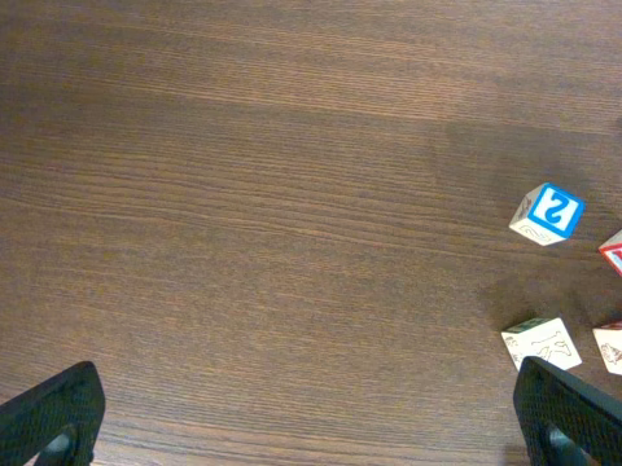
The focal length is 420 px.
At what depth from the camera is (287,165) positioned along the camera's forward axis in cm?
33.2

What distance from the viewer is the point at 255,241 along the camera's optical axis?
0.321 meters

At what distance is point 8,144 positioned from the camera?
0.350 meters

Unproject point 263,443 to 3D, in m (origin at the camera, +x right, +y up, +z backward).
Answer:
(-0.033, -0.147, -0.292)

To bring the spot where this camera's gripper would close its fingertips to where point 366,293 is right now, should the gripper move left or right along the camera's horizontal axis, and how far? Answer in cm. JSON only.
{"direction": "right", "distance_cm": 4.1}

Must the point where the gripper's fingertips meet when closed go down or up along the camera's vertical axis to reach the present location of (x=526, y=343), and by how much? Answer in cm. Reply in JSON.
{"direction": "down", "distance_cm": 3.7}

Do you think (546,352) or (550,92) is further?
(550,92)

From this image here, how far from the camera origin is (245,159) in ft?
1.098

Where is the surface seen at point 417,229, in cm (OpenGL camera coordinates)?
(8.0, 0.2, -31.6)

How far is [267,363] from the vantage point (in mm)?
302

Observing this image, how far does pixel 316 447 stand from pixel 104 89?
0.330 metres

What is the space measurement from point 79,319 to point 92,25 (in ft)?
0.835

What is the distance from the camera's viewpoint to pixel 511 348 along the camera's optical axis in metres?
0.286

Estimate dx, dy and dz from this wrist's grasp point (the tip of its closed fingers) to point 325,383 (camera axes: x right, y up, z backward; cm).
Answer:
(1.1, -7.3, -20.2)

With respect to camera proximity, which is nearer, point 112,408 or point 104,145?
point 112,408

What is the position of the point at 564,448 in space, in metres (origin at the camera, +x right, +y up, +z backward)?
(0.048, -0.041, -0.079)

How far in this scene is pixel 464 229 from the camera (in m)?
0.314

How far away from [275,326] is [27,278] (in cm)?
19.8

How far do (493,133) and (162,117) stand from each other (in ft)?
0.872

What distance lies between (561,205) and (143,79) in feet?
1.109

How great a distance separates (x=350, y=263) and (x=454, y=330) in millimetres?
88

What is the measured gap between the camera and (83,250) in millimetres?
327

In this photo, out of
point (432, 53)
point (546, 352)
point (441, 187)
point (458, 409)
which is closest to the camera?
point (546, 352)

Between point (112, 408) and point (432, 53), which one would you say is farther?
point (432, 53)

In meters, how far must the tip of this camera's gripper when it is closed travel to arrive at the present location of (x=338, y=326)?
0.213

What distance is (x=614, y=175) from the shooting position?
31.5cm

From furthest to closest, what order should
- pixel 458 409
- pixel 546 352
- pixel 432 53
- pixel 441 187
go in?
pixel 432 53 > pixel 441 187 > pixel 458 409 > pixel 546 352
